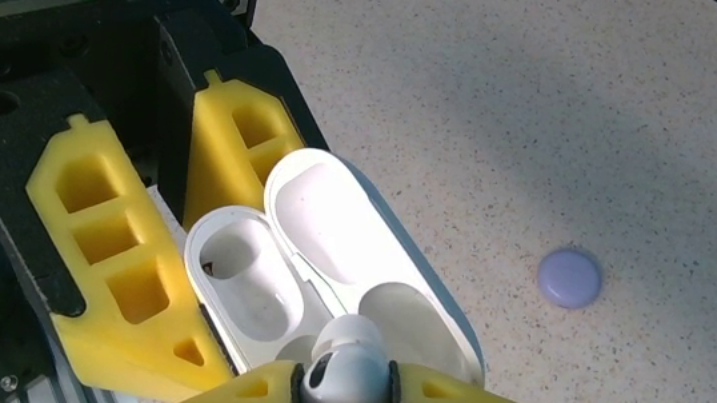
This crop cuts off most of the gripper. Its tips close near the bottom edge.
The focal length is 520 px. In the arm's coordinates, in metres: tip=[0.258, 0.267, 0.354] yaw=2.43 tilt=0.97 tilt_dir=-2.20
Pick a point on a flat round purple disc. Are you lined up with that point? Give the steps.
Flat round purple disc: pixel (571, 276)
Spot straight below the gripper: (346, 391)
Error right in the picture: about 0.145 m
Error up in the picture: about 0.133 m
Picture right, in the arm's axes = (cos(yaw), sin(yaw)) = (cos(2.43), sin(2.43)) = (-0.757, 0.653)
Picture up, in the arm's axes = (-sin(yaw), cos(yaw)) = (-0.653, -0.757)
Move = error right * picture right + error up * picture up = 0.145 * (-0.757, 0.653) + 0.133 * (-0.653, -0.757) = (-0.197, -0.006) m
Target = tip + move = (0.258, 0.267) + (-0.197, -0.006) = (0.061, 0.261) m
Length of the move = sqrt((-0.197)^2 + (-0.006)^2) = 0.197 m
Lined up (within 0.02 m)? 0.197 >= 0.02, so no
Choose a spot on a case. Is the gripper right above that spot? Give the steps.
Case: pixel (245, 279)
Spot straight below the gripper: (346, 391)
Error right in the picture: about -0.022 m
Error up in the picture: about 0.024 m
Picture right, in the arm's axes = (cos(yaw), sin(yaw)) = (cos(2.43), sin(2.43)) = (-0.757, 0.653)
Picture up, in the arm's axes = (-sin(yaw), cos(yaw)) = (-0.653, -0.757)
Move = error right * picture right + error up * picture up = -0.022 * (-0.757, 0.653) + 0.024 * (-0.653, -0.757) = (0.001, -0.033) m
Target = tip + move = (0.258, 0.267) + (0.001, -0.033) = (0.259, 0.234) m
Length of the move = sqrt(0.001^2 + (-0.033)^2) = 0.033 m
Lined up (within 0.02 m)? 0.033 >= 0.02, so no
